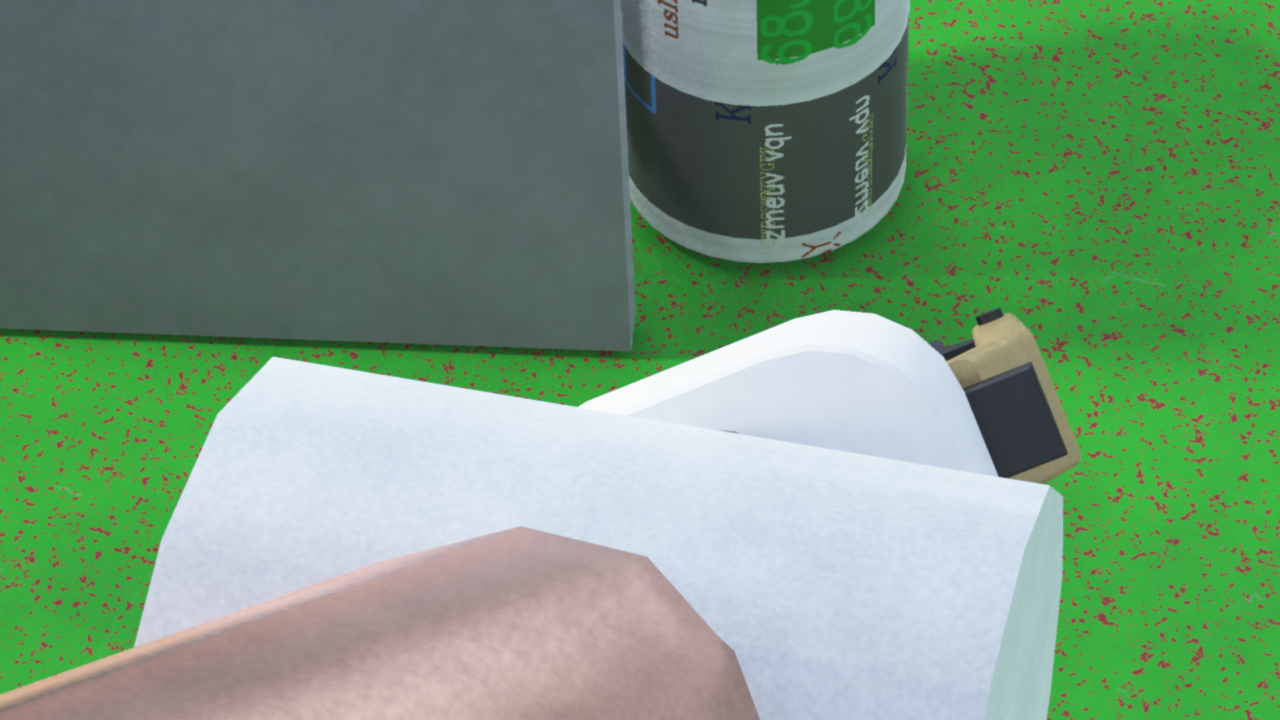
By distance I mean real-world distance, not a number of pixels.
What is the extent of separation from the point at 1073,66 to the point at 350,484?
709mm

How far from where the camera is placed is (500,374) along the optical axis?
996 millimetres

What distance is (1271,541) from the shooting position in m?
0.95

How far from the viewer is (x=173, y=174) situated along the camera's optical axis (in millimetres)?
964

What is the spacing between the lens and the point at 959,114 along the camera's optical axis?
1058mm

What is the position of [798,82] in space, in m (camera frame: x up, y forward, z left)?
(0.069, 0.969, -0.039)

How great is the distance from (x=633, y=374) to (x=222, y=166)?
11.8 centimetres

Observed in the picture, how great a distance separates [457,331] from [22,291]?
112mm

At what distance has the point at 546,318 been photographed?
3.246 ft

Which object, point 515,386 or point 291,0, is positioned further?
point 515,386

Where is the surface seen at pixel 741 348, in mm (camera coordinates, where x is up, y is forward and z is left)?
(2, 568, -15)

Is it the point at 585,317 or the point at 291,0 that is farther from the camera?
the point at 585,317

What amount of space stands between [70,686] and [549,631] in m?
0.06

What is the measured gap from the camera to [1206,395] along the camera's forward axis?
38.68 inches

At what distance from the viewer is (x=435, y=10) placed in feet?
3.01

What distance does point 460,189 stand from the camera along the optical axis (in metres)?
0.96

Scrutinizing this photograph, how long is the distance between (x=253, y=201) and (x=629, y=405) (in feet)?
1.44

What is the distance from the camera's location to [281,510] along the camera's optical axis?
0.38 meters

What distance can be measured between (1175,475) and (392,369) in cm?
20.0

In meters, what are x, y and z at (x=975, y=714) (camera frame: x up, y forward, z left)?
(-0.033, 0.362, -0.031)
